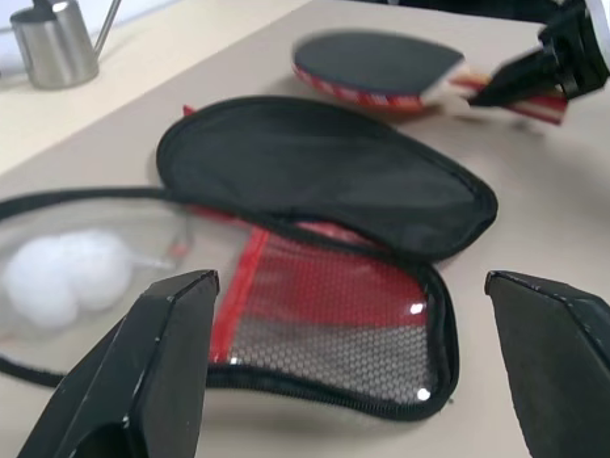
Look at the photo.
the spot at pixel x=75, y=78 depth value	633 mm
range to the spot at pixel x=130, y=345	69 mm
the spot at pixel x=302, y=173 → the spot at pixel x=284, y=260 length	116 mm
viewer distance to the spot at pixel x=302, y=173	415 mm
